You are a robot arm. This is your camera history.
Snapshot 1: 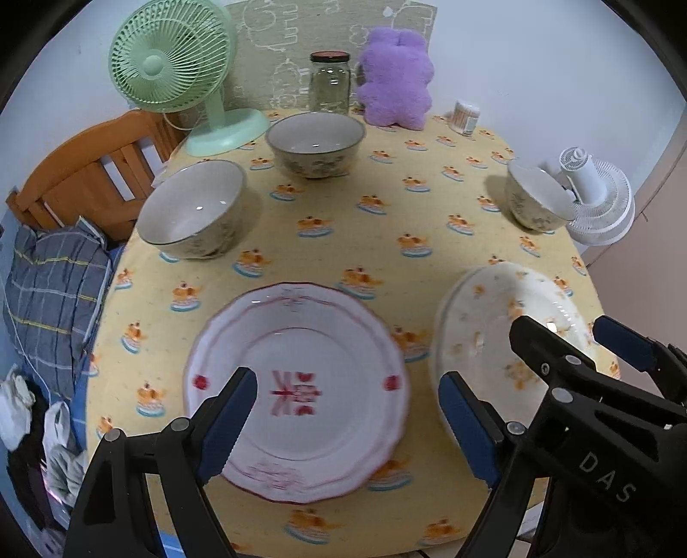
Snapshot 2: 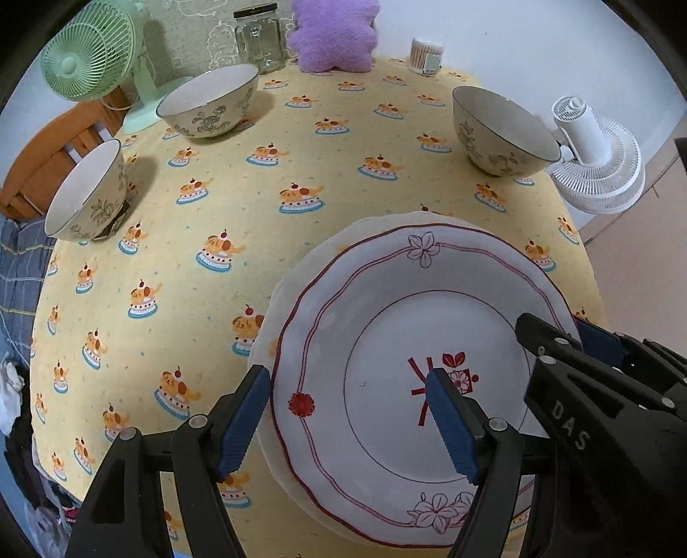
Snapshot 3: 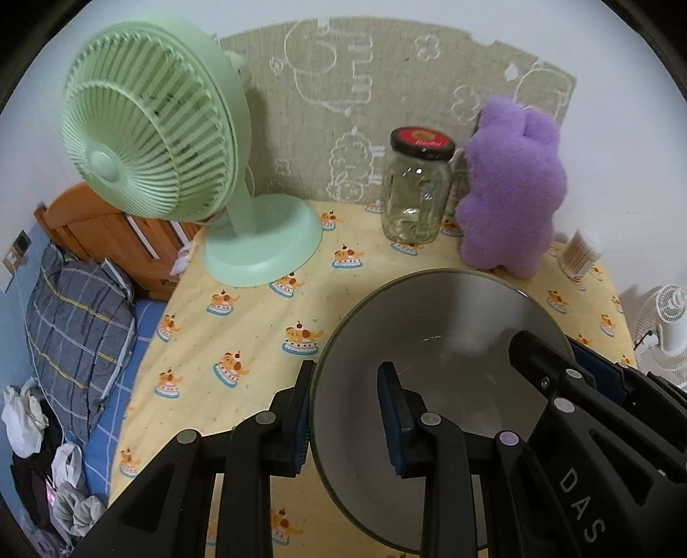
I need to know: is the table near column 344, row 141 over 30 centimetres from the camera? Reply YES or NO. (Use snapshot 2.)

NO

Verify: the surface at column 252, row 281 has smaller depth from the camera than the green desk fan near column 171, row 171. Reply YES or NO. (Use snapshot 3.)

NO

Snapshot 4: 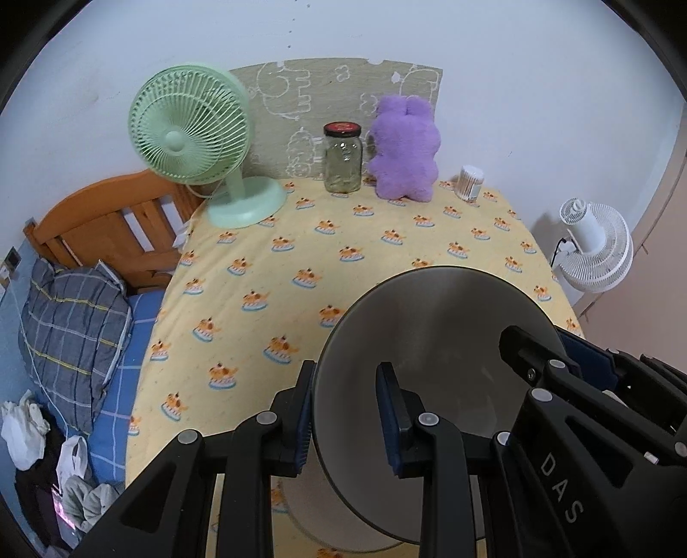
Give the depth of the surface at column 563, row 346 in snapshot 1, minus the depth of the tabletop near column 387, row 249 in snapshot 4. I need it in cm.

-33.6 centimetres

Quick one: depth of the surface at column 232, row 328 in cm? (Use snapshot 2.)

Roughly 17.1 centimetres

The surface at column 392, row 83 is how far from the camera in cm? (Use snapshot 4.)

Roughly 38.3 centimetres

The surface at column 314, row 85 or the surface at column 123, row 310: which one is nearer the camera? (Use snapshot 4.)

The surface at column 314, row 85

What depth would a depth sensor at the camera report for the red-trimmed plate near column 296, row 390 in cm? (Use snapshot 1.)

Roughly 20.4 centimetres

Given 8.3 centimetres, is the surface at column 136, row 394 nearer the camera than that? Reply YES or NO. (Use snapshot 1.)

NO

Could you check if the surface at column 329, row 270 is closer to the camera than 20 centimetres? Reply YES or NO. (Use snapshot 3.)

NO

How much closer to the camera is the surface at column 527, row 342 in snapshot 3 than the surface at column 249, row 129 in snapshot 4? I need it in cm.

19.6 centimetres

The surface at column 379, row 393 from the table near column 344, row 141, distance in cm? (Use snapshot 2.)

Roughly 23.7 centimetres

